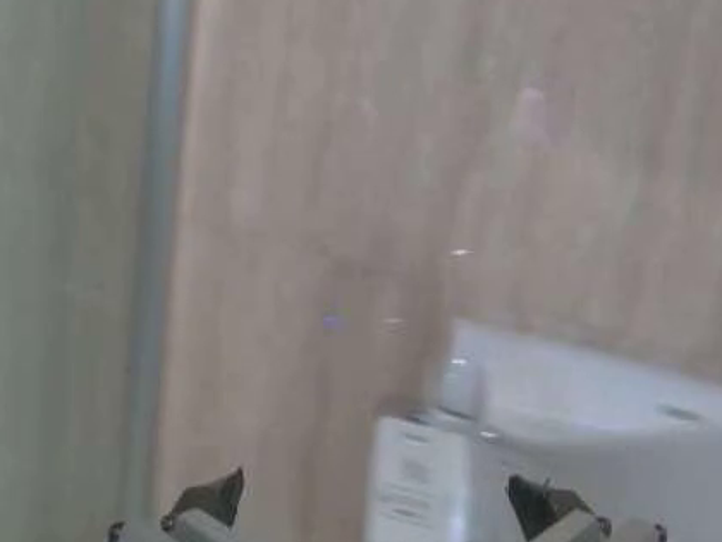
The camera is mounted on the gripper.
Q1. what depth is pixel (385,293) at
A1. Somewhere near 755 mm.

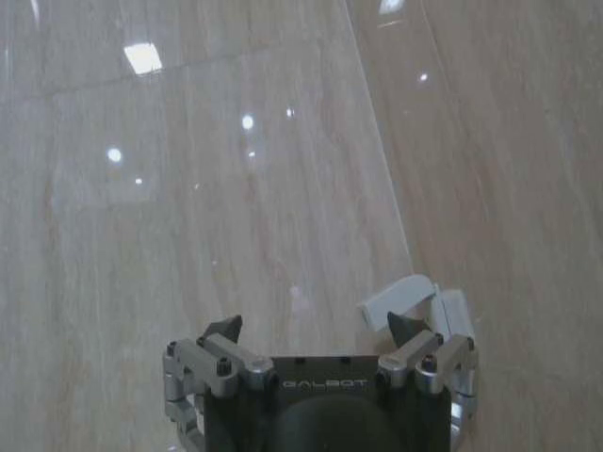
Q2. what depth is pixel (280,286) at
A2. Somewhere near 599 mm.

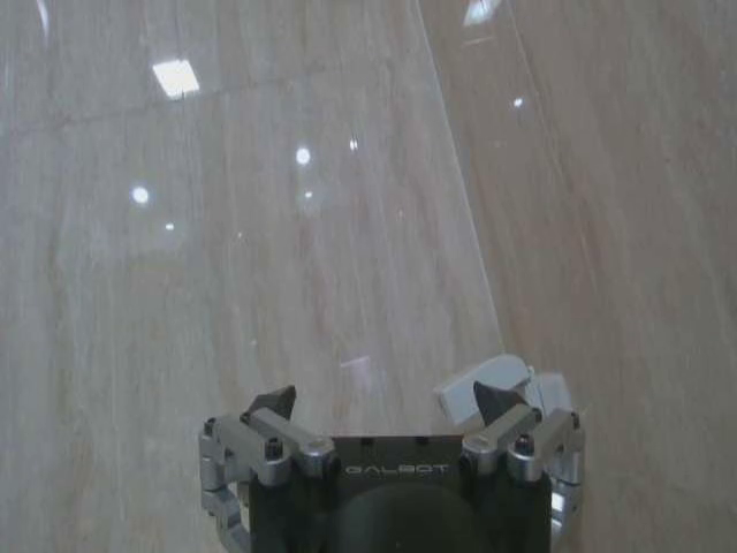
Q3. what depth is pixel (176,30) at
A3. Somewhere near 722 mm.

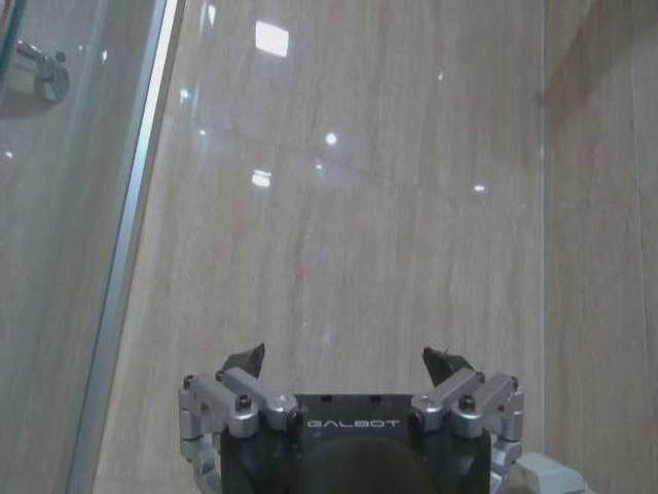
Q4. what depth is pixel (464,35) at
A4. Somewhere near 1004 mm.

